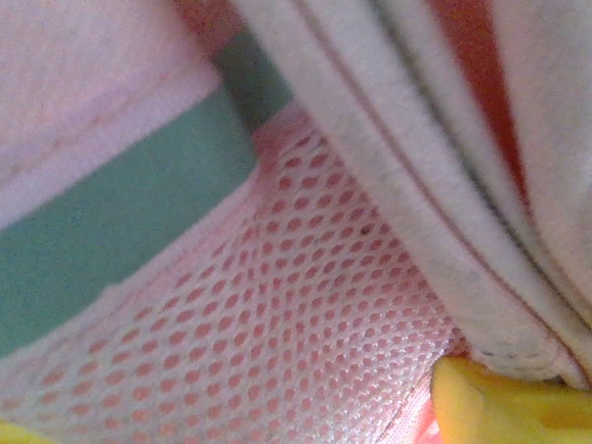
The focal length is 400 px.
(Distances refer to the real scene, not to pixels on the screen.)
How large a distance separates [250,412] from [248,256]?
0.03m

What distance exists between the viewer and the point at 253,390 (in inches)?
2.87

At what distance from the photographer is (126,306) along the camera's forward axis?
0.06 metres

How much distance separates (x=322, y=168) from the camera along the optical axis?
2.77 inches

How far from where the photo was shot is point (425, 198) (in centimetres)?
6.4

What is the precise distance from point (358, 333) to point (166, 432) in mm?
43

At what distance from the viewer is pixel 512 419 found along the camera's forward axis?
0.207ft

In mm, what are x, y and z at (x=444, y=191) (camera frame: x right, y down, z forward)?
(23, -5, 63)

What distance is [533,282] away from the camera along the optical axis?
0.07 metres

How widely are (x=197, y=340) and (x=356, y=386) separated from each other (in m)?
0.04

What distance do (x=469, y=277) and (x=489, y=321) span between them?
0.033 ft

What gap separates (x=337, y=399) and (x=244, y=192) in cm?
5.0

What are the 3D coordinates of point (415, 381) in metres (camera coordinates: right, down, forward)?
(0.028, 0.037, 0.094)

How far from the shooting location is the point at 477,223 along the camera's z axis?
0.212 feet

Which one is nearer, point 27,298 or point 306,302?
point 27,298

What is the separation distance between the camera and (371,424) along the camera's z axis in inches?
3.61

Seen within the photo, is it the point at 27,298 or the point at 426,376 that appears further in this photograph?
the point at 426,376

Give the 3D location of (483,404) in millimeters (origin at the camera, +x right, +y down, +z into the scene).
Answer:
(34, 33, 71)

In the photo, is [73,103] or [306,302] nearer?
[73,103]

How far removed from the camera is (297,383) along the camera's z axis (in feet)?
0.26
